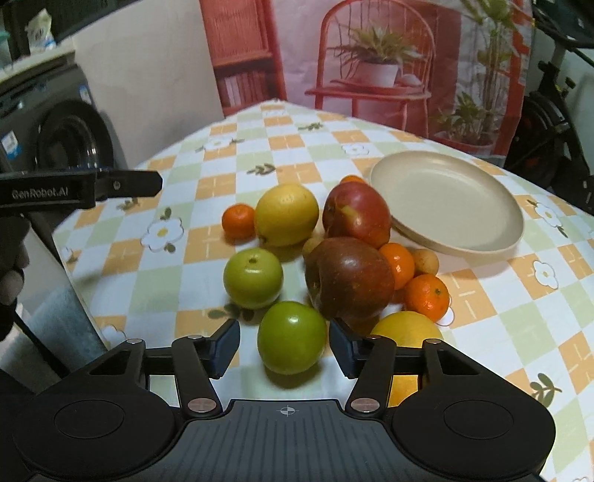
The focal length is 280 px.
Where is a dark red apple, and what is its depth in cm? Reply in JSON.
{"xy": [349, 278], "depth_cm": 17.2}
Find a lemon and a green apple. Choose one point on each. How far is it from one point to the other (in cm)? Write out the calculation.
Lemon: at (286, 215), depth ≈ 23.4 cm
Green apple: at (291, 335), depth ≈ 15.9 cm
Offset across the image ≈ 8.3 cm
Depth offset = 23.4 - 15.9 = 7.5 cm
Straight-line distance = √(offset across the image² + depth offset²) = √(8.3² + 7.5²) = 11.2 cm
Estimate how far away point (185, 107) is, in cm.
104.0
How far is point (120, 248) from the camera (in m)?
0.297
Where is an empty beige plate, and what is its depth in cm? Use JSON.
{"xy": [445, 200], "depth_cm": 28.9}
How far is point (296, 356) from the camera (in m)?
0.159
